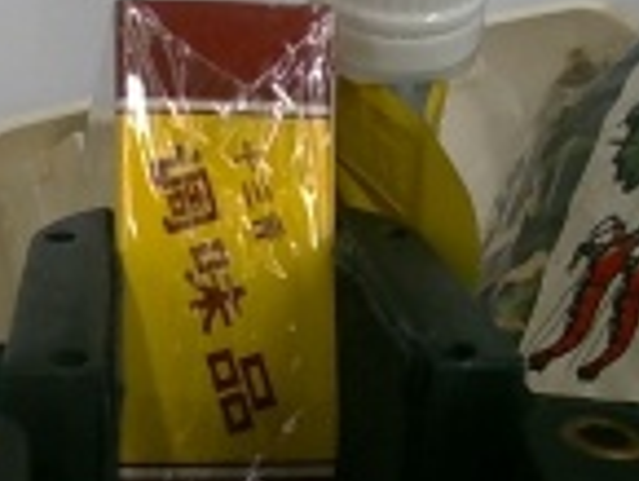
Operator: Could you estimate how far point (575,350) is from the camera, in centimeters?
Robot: 23.9 cm
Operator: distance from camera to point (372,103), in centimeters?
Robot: 11.8 cm
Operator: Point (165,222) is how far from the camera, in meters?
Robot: 0.099 m
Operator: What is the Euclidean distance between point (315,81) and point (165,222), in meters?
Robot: 0.022 m
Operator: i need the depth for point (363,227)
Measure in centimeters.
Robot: 11.5 cm
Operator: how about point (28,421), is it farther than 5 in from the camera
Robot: no
